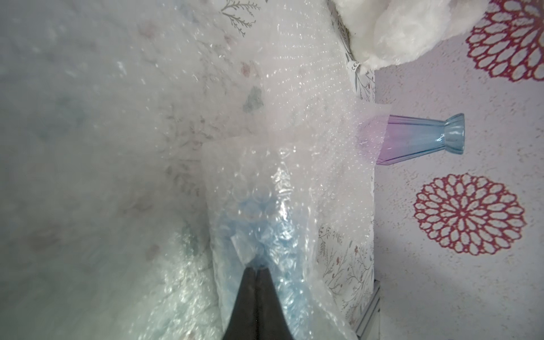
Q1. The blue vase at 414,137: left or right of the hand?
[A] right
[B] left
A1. A

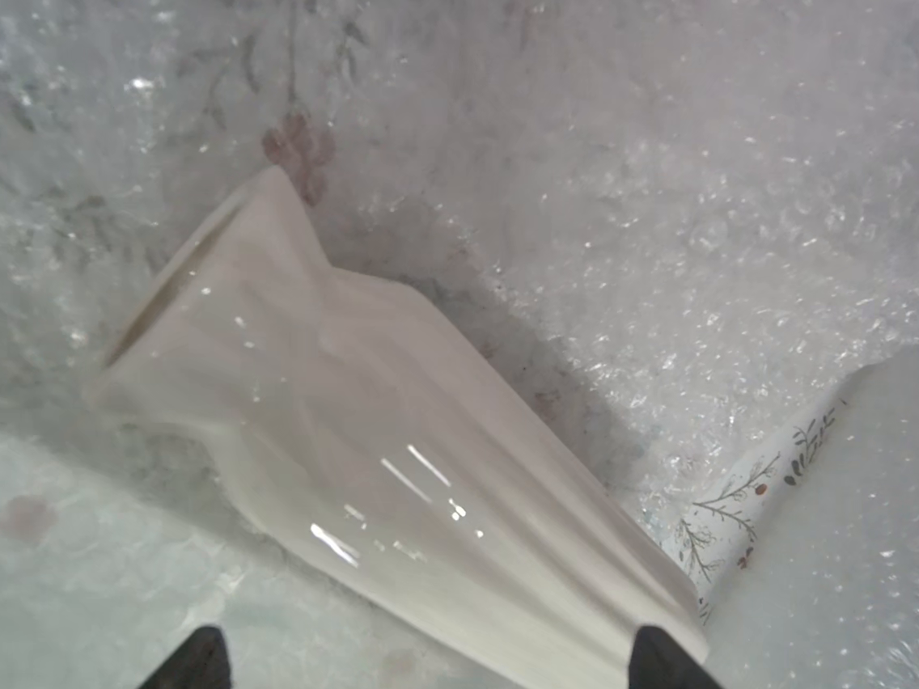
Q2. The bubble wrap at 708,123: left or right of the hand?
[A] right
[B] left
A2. A

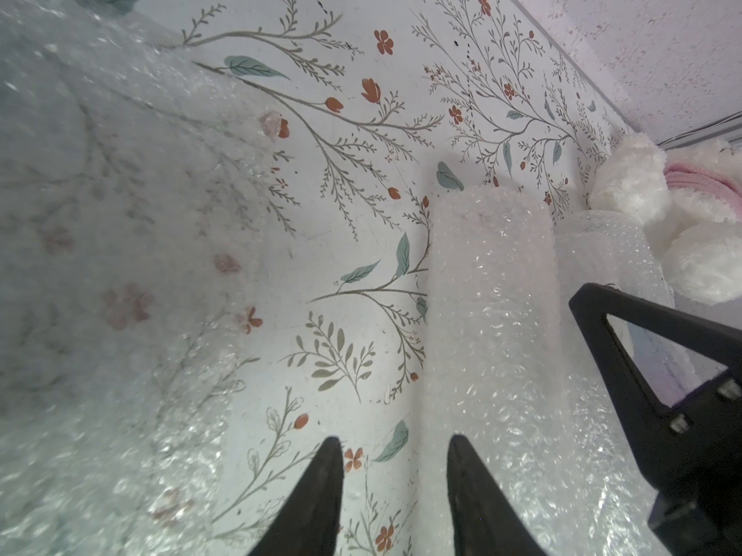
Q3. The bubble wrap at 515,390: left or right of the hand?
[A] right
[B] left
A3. A

